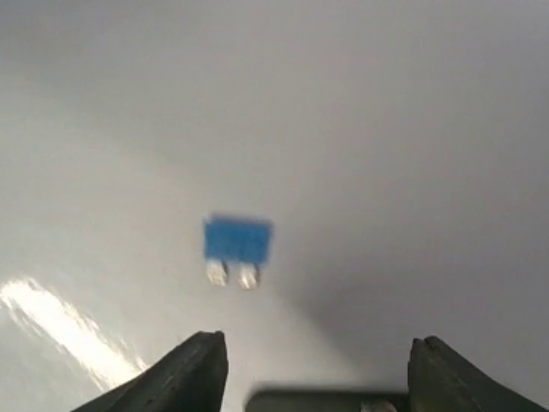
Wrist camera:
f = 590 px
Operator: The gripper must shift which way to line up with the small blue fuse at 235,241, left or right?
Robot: left
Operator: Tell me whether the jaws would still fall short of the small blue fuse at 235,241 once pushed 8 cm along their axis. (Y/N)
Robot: N.
